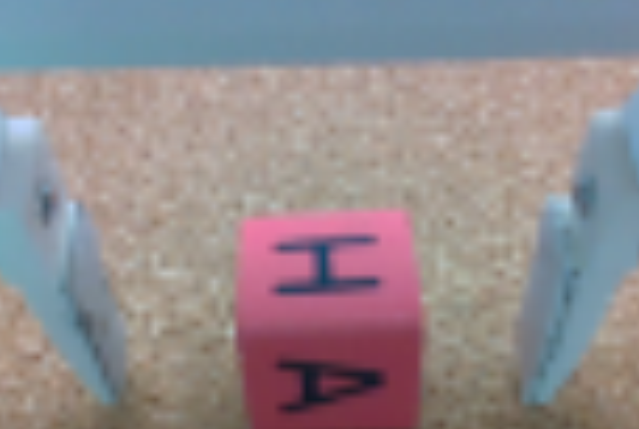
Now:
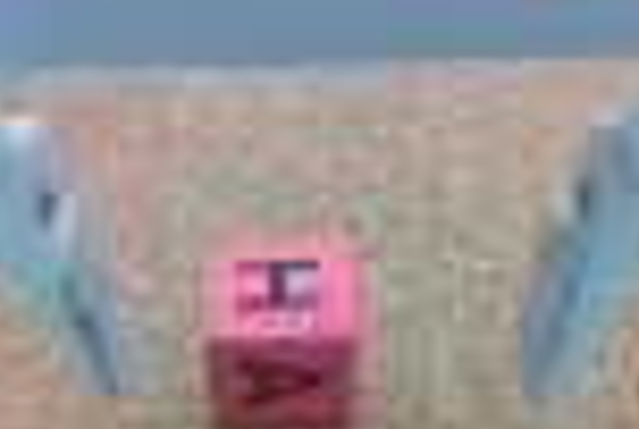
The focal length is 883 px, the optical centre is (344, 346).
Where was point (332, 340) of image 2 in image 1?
[392, 331]
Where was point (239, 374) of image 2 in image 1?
[281, 373]
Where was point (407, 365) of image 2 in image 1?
[483, 363]
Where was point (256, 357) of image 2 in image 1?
[299, 353]
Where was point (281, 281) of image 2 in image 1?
[330, 261]
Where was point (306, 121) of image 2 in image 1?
[358, 89]
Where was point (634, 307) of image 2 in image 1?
out of view
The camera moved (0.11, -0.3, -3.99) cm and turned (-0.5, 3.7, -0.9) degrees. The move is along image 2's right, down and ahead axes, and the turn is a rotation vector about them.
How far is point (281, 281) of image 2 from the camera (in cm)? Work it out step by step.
Same point in image 1: (330, 261)
Lens distortion: small
With the camera's turn undone = (330, 261) rotated by (0.5, -3.7, 0.9) degrees = (274, 252)
Disparity in y = 252 − 281 = -29 px
Pixels from centre = 252 − 346 = -94 px
Depth = (focal length × move down − pixels from centre × move ahead) ÷ disparity = (883 × (-0.3) − (-94) × (-3.99)) ÷ (-29) = (-264.9 − 375.06) ÷ (-29) = -639.96 ÷ (-29) = 22.1 cm
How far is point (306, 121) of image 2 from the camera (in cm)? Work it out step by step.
Same point in image 1: (358, 89)
Lens distortion: small
With the camera's turn undone = (358, 89) rotated by (0.5, -3.7, 0.9) degrees = (305, 80)
Disparity in y = 80 − 121 = -41 px
Pixels from centre = 80 − 346 = -266 px
Depth = (focal length × move down − pixels from centre × move ahead) ÷ disparity = (883 × (-0.3) − (-266) × (-3.99)) ÷ (-41) = (-264.9 − 1061.34) ÷ (-41) = -1326.24 ÷ (-41) = 32.3 cm
